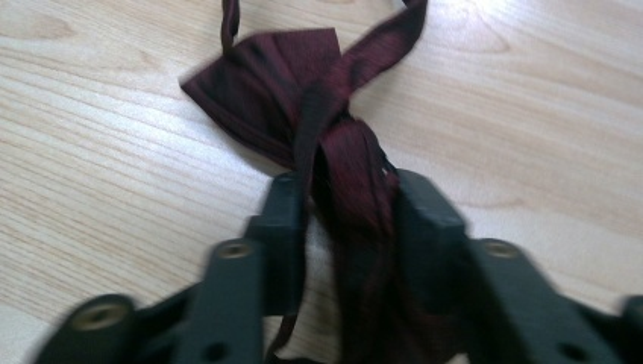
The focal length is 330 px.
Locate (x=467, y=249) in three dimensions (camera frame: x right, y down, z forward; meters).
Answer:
(0.031, 0.014, 0.070)

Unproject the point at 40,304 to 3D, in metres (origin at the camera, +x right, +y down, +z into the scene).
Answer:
(-0.088, 0.038, 0.103)

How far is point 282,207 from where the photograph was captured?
0.079 metres

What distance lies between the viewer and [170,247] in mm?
109

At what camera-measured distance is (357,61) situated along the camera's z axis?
10.5 centimetres

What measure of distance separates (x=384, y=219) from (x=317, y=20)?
0.089 meters

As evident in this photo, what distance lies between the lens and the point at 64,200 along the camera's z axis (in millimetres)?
111

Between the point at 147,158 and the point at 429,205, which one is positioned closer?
the point at 429,205

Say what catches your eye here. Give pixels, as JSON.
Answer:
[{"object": "bow tie", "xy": [334, 143]}]

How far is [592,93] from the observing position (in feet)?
0.425

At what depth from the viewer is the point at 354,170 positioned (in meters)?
0.089

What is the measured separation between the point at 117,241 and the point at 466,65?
0.144 metres

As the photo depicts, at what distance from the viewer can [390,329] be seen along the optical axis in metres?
0.087

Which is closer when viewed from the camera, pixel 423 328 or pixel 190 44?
pixel 423 328

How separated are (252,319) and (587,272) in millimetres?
120

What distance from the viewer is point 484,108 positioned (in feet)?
0.414

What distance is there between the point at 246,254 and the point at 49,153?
3.79 inches
